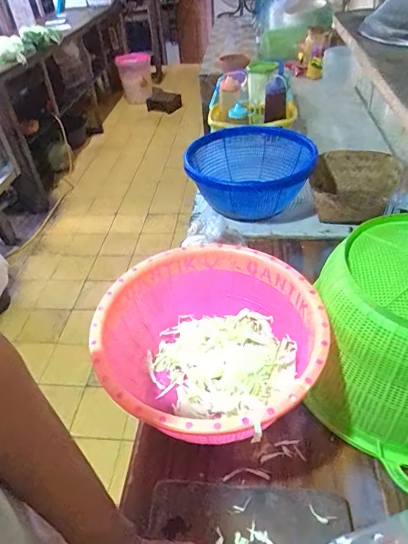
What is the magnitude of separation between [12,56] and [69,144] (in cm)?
59.8

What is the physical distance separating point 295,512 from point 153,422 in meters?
0.216

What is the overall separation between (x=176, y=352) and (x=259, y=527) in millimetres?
280

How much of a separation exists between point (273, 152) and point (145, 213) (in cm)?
145.7

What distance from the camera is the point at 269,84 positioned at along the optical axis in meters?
1.184

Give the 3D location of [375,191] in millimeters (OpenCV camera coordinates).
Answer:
(428, -201, 953)

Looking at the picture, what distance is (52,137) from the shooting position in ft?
8.175

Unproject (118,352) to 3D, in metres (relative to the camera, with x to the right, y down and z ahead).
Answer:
(-0.132, 0.123, 0.588)

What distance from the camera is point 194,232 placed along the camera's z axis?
2.725 ft

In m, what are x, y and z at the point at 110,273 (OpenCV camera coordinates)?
(-0.463, 0.007, 1.891)

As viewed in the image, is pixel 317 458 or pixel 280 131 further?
pixel 280 131

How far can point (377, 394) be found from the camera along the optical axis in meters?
0.484

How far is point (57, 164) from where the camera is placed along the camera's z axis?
2.507 m

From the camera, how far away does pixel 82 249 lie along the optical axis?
1991 millimetres

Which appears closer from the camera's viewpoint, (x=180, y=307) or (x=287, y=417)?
(x=287, y=417)

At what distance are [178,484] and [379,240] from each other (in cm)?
43.6

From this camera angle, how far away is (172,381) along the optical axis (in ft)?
2.040

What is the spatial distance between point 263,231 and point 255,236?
0.022 m

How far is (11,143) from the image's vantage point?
198.6 cm

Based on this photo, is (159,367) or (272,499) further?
(159,367)

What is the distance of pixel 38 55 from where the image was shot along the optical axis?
2.424m

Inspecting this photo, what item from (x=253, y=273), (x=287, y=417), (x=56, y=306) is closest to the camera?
(x=287, y=417)

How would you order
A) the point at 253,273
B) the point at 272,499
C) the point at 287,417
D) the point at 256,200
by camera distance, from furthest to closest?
the point at 256,200
the point at 253,273
the point at 287,417
the point at 272,499
